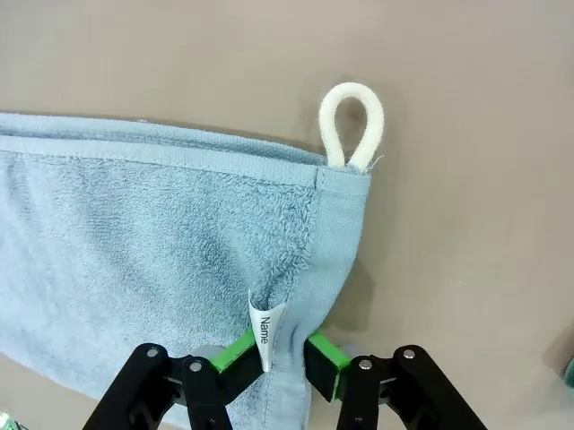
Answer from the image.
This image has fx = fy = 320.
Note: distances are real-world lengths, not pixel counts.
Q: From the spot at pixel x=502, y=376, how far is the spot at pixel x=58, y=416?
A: about 355 mm
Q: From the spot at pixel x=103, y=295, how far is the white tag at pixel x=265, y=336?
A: about 78 mm
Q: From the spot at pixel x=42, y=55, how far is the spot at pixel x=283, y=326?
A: about 162 mm
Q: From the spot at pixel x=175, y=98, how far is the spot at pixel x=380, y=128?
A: about 75 mm
